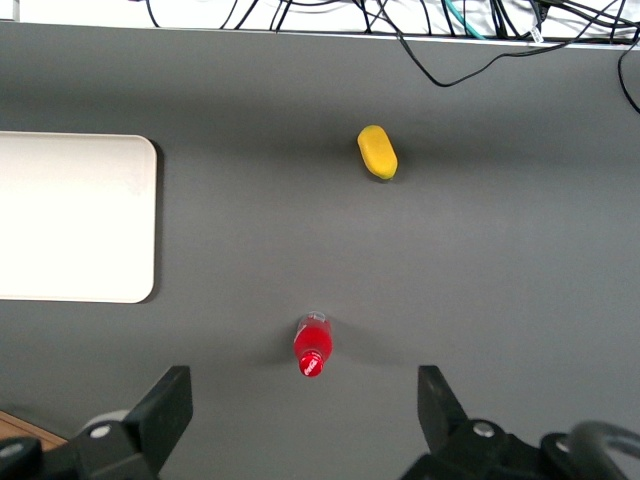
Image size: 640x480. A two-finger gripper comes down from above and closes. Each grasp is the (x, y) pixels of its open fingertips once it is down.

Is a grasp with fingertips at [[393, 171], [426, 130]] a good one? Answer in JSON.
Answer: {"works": false, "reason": "finger_hits_object"}

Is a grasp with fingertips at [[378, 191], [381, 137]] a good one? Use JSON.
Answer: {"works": false, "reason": "finger_hits_object"}

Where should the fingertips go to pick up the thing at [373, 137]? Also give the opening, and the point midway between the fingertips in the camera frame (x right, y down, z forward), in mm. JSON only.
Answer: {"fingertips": [[358, 174], [393, 134]], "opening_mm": 84, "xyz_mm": [80, -135, 604]}

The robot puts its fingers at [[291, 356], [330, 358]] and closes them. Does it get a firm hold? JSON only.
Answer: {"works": true}

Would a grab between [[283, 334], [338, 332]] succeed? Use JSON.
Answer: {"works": false, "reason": "misses"}

